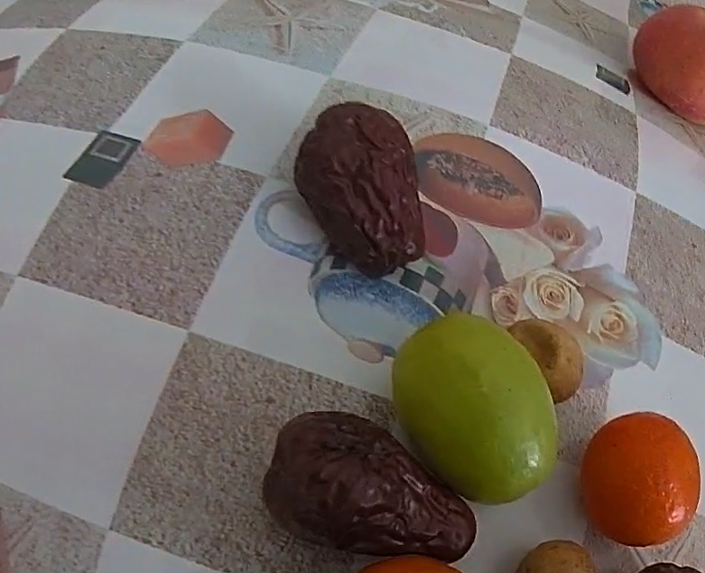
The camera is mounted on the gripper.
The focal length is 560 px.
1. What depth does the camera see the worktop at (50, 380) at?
Around 15 cm
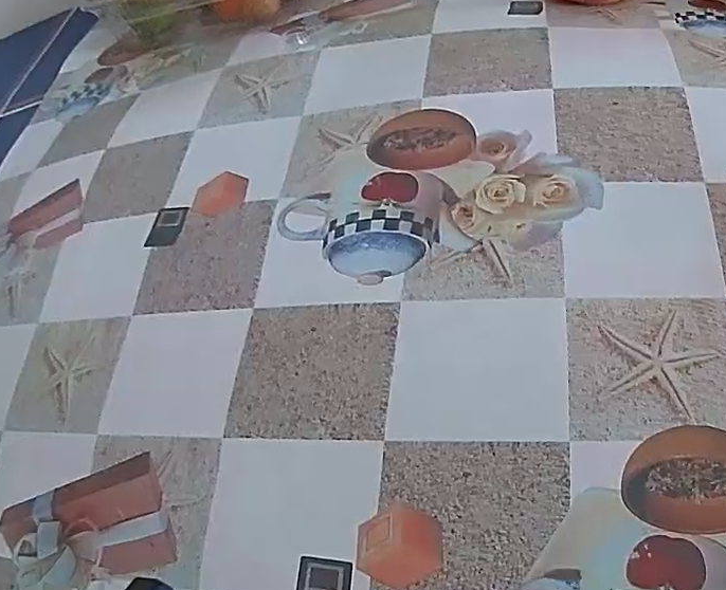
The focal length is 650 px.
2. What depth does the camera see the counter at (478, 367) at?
Around 24 cm
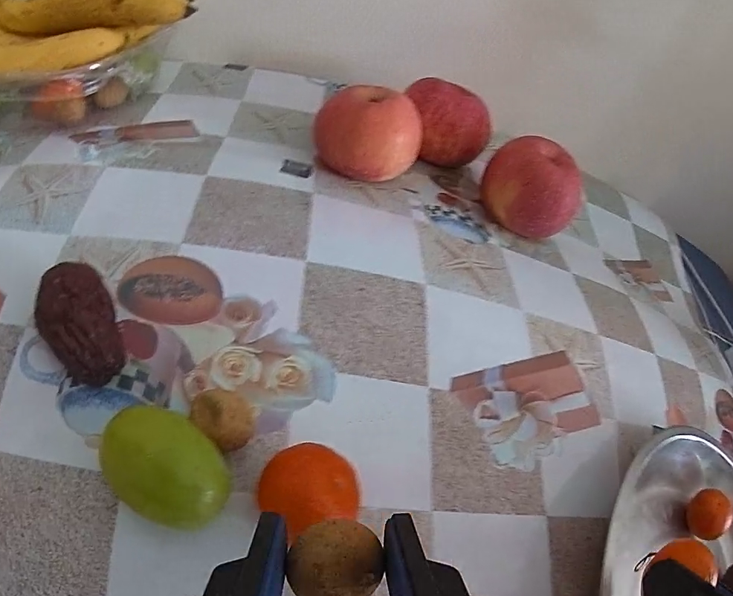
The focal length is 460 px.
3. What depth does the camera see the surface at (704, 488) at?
Around 24 cm
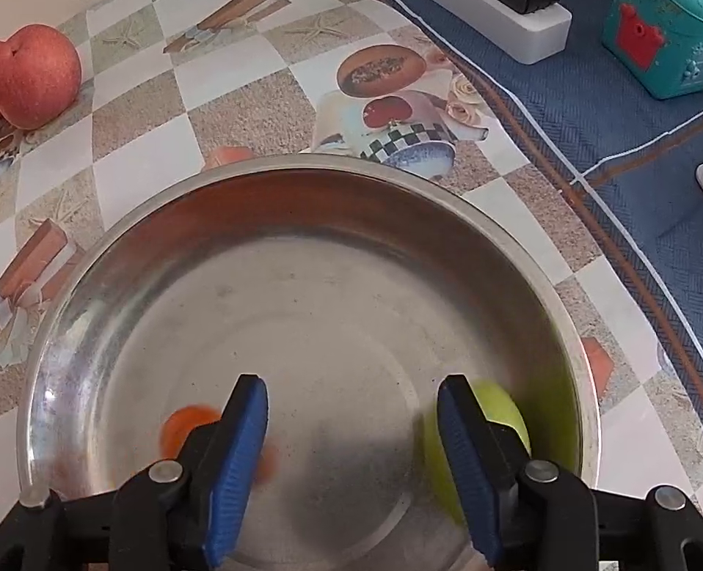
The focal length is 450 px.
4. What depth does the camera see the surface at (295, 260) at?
Around 20 cm
